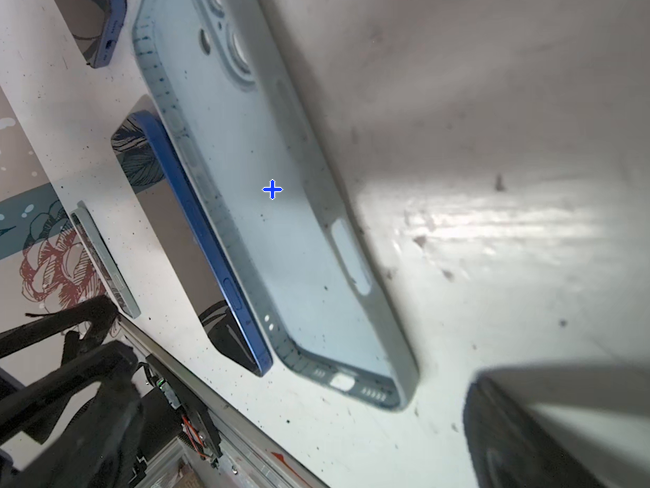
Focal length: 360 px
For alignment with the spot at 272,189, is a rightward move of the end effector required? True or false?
false
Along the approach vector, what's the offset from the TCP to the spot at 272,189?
approx. 49 mm
